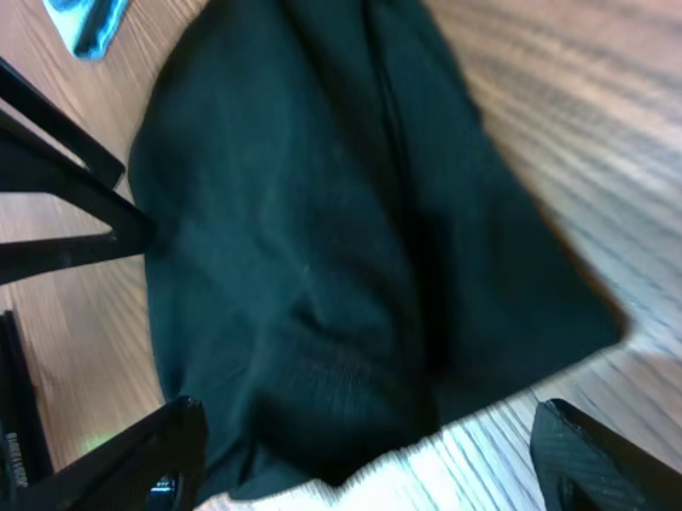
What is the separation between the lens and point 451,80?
0.18 metres

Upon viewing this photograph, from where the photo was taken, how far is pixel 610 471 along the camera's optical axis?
6.4 cm

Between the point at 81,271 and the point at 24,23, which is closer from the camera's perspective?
the point at 81,271

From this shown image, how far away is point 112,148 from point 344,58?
0.766ft

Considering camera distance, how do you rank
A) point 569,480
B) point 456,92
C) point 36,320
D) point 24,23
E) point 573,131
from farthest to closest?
point 24,23, point 36,320, point 456,92, point 573,131, point 569,480

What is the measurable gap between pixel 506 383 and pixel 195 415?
112 mm

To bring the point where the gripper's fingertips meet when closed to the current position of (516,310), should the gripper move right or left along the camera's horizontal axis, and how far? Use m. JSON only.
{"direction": "right", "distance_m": 0.056}

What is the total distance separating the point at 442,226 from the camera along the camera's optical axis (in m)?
0.17

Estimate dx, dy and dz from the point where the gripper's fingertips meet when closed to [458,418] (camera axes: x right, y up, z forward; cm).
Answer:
(3.9, -2.7, 7.8)

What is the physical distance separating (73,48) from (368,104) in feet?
1.01

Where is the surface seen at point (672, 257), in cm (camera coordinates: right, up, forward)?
(10.3, -0.1, 13.6)

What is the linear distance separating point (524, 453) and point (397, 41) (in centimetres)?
16.7

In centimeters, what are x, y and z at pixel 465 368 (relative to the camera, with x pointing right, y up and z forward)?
(4.6, -4.2, 16.8)

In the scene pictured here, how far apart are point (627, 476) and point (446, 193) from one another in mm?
127

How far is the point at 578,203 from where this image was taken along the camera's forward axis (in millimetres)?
153

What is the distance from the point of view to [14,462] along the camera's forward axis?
1.196ft

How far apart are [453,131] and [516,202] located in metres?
0.04

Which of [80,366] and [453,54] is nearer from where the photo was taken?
[453,54]

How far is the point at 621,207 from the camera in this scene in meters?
0.14

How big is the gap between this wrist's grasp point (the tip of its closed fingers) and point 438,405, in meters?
0.09

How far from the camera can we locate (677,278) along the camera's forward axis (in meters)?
0.14

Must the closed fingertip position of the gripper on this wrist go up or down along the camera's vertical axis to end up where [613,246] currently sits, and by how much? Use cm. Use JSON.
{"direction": "up", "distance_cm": 3.7}

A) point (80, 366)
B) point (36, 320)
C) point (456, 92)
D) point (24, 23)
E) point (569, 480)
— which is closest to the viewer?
point (569, 480)

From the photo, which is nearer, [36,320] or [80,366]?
[80,366]

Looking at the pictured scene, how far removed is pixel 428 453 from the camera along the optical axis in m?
0.18

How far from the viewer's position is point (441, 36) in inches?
7.41

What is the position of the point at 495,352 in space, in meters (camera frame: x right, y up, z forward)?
(0.055, -0.035, 0.162)
